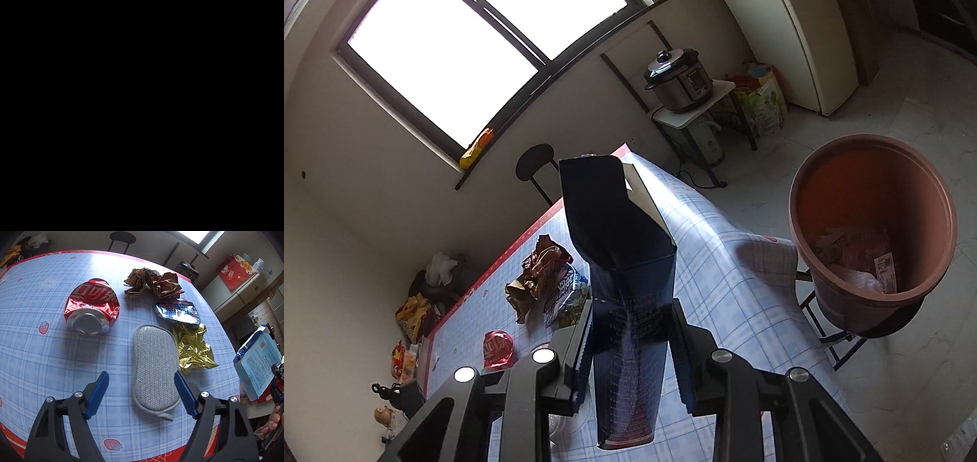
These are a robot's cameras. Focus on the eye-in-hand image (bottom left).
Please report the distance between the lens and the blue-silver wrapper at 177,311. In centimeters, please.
~24.9 cm.
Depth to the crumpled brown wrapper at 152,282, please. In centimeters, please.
~23.2 cm.
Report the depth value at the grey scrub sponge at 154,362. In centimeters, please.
~17.9 cm.
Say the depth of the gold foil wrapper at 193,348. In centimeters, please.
~24.2 cm.
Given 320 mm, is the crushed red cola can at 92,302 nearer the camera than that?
Yes.
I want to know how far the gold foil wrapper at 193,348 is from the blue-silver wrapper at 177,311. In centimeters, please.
~9.5 cm.
